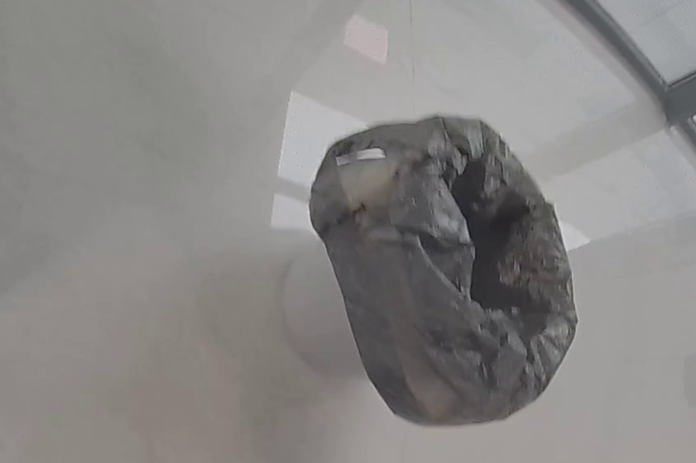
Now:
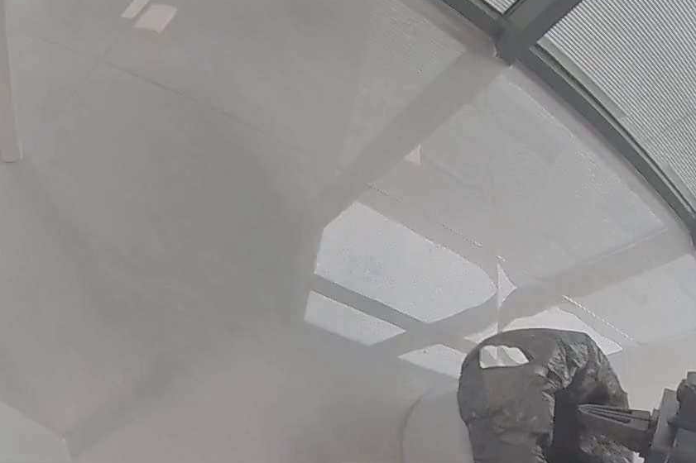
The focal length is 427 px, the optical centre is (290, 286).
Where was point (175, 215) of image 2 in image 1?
[2, 67]
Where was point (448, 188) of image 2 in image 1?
[350, 24]
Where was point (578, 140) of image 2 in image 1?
out of view
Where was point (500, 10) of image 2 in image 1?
out of view
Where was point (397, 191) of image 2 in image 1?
[280, 25]
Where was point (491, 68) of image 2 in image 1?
out of view
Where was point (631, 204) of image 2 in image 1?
[591, 67]
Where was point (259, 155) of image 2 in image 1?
out of view
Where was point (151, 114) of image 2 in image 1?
out of view
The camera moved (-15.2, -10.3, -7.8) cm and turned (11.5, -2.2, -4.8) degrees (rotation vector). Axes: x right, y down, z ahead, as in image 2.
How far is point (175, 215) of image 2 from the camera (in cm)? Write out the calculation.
Match in image 1: (2, 67)
Lens distortion: too large to triangulate
Depth ≈ 54.7 cm
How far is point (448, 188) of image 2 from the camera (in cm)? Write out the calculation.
Match in image 1: (350, 24)
Lens distortion: too large to triangulate
Depth ≈ 80.9 cm
